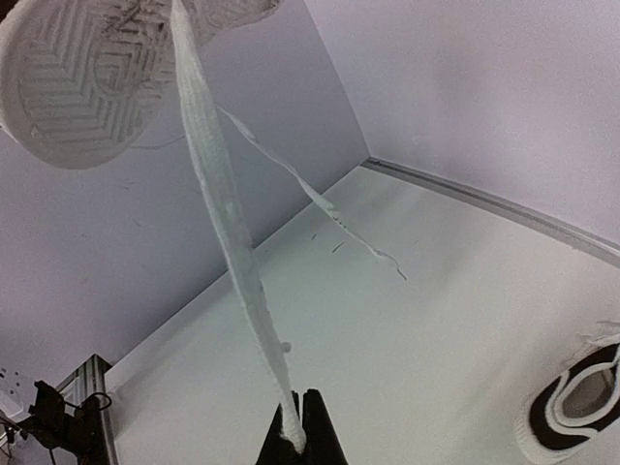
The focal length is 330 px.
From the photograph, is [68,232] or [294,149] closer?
[68,232]

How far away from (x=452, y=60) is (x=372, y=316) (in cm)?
37.2

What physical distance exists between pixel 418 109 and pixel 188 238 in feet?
1.54

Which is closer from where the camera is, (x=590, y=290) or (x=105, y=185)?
(x=590, y=290)

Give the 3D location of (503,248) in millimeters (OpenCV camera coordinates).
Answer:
(275, 21, 402)

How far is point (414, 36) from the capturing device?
0.42 meters

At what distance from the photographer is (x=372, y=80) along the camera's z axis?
567mm

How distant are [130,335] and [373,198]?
552 millimetres

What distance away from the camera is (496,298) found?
358mm

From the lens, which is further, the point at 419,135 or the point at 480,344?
the point at 419,135

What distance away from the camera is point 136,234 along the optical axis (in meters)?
0.54

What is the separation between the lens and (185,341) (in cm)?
54.1

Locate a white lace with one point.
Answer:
(221, 194)

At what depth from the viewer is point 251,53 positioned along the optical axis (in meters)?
0.54

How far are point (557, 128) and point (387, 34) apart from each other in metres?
0.29

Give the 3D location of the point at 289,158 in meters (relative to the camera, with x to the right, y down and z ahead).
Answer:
(-0.027, -0.148, 0.647)

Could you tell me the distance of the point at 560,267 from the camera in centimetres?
33.7

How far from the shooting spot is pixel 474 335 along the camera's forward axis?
340 millimetres
